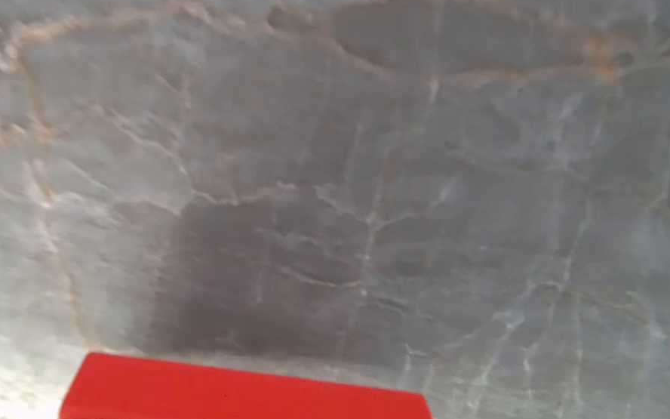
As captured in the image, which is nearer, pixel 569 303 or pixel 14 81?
pixel 14 81

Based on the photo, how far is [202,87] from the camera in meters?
0.101

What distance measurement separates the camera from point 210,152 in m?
0.104

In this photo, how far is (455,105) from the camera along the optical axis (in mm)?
114

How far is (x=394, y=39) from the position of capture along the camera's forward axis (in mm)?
108

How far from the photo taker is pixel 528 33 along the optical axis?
4.51 inches

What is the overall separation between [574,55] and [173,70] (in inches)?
3.24

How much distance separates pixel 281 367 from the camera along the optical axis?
0.116 metres

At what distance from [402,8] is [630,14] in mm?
47

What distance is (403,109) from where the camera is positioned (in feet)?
0.366

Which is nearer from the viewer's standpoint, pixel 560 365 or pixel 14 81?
pixel 14 81

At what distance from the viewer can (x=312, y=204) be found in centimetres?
11.1

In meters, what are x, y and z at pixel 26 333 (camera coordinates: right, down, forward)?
(-0.069, 0.026, 0.101)

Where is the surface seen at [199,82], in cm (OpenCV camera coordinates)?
(-2.8, -2.4, 10.1)

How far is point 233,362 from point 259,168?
4.2 centimetres

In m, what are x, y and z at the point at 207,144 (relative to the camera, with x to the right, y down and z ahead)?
(-0.027, -0.013, 0.103)

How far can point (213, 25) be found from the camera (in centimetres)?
10.0

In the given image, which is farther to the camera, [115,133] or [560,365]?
[560,365]

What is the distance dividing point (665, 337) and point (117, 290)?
0.125 m

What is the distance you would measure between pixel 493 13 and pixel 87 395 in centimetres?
10.2

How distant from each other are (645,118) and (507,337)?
52 mm
